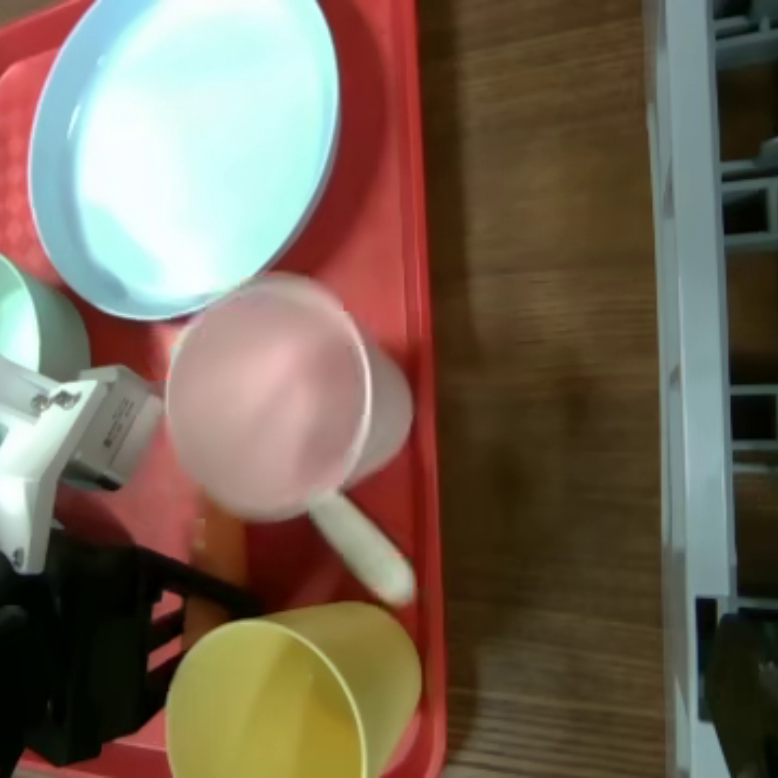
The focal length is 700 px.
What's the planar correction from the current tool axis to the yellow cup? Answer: left by 33 millimeters; down by 167 millimeters
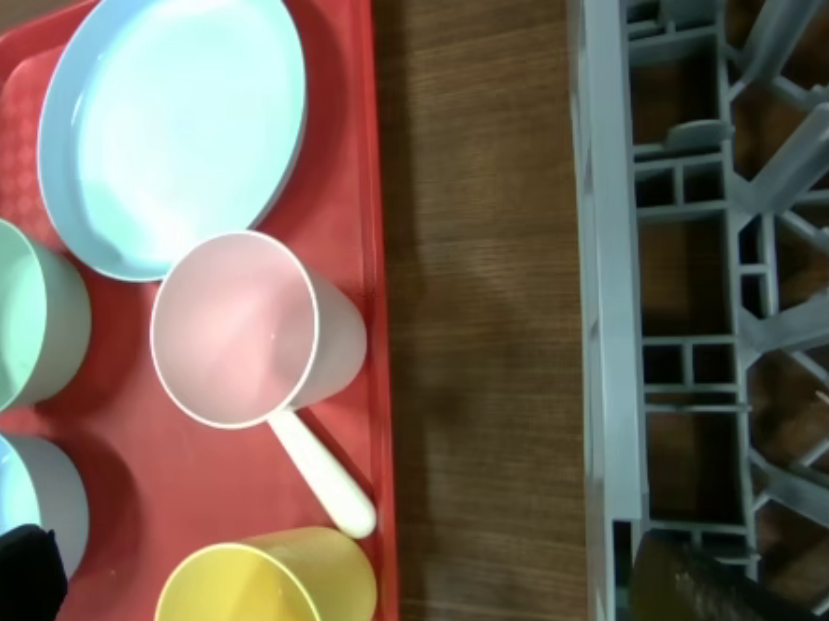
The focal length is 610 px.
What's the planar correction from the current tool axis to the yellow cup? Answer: left by 37 millimeters; down by 169 millimeters
